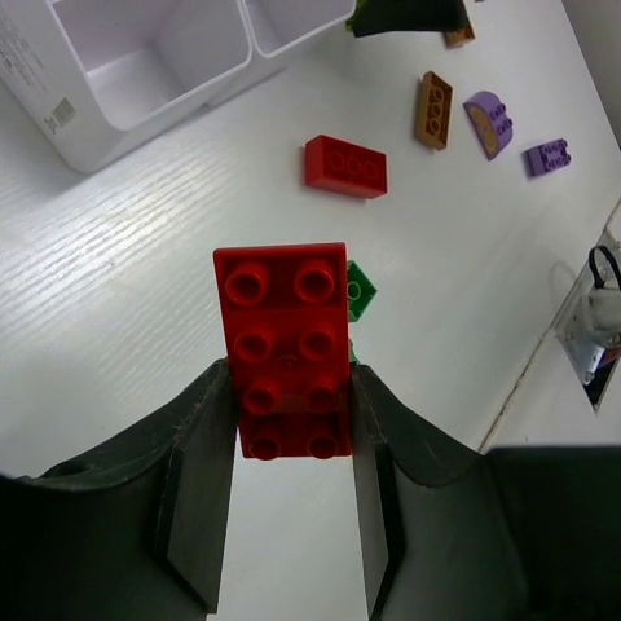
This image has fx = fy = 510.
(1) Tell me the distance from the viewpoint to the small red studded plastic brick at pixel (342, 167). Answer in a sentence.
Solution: The camera is separated from the small red studded plastic brick at pixel (342, 167) by 0.364 m.
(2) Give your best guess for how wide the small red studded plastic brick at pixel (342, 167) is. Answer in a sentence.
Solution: The small red studded plastic brick at pixel (342, 167) has a width of 0.036 m.
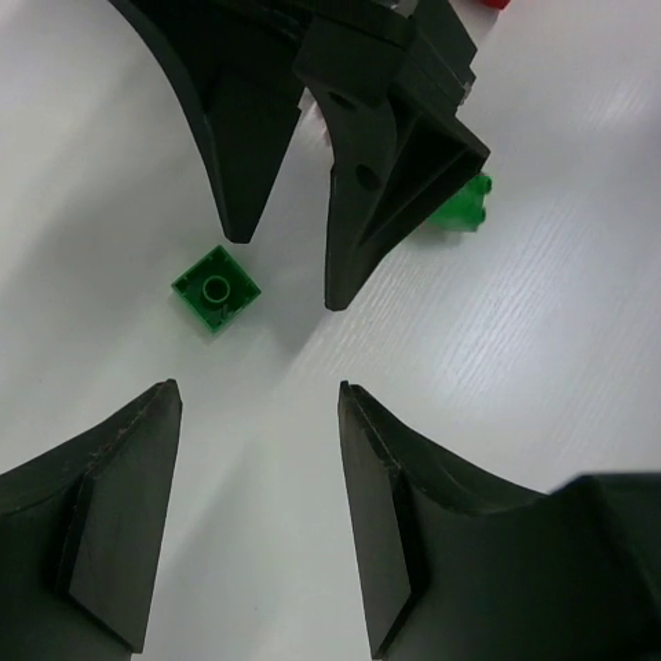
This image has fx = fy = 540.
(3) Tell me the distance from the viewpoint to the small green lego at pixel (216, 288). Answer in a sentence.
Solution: The camera is separated from the small green lego at pixel (216, 288) by 0.269 m.
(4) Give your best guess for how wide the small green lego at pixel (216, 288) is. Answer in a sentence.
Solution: The small green lego at pixel (216, 288) has a width of 0.032 m.
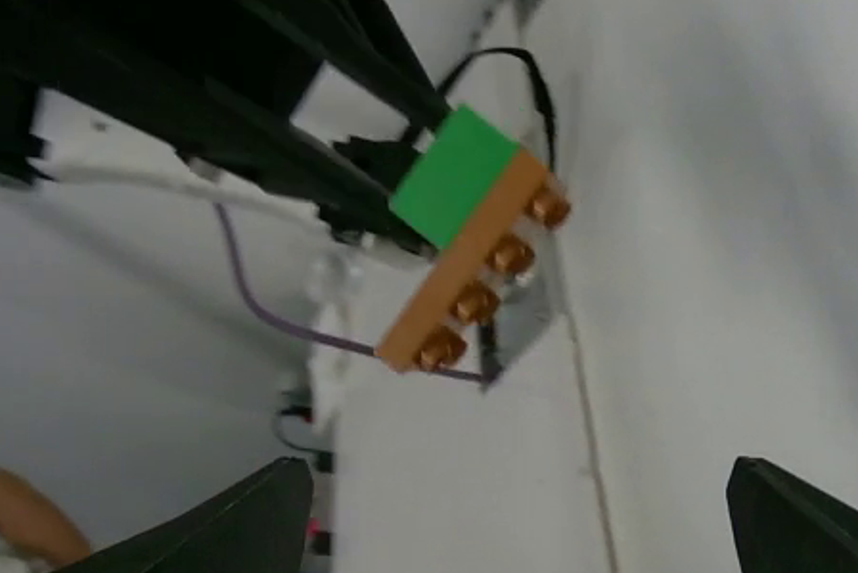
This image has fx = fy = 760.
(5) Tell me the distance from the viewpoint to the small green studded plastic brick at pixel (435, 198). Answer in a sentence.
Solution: The camera is separated from the small green studded plastic brick at pixel (435, 198) by 0.186 m.
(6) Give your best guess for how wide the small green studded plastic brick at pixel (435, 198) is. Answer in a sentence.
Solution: The small green studded plastic brick at pixel (435, 198) has a width of 0.018 m.
